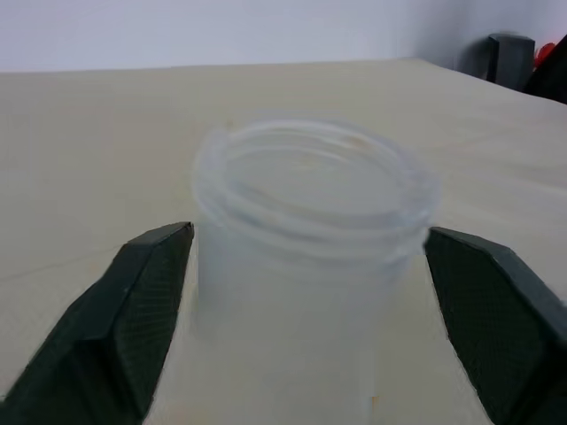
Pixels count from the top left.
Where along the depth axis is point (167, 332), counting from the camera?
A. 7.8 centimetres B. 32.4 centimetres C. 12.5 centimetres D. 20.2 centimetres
A

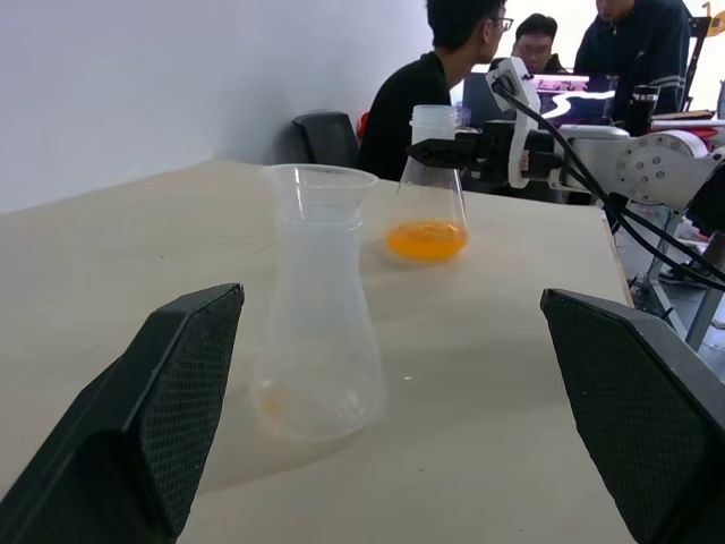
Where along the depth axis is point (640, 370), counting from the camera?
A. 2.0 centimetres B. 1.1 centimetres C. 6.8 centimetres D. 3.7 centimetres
C

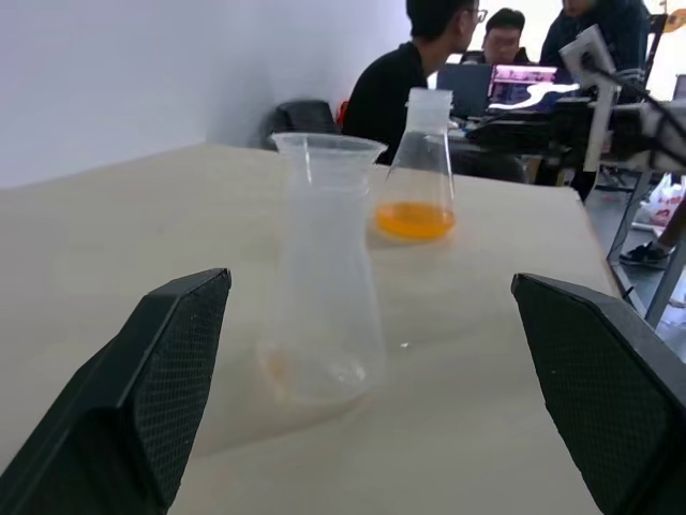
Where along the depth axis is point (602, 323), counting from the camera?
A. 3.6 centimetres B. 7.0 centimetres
B

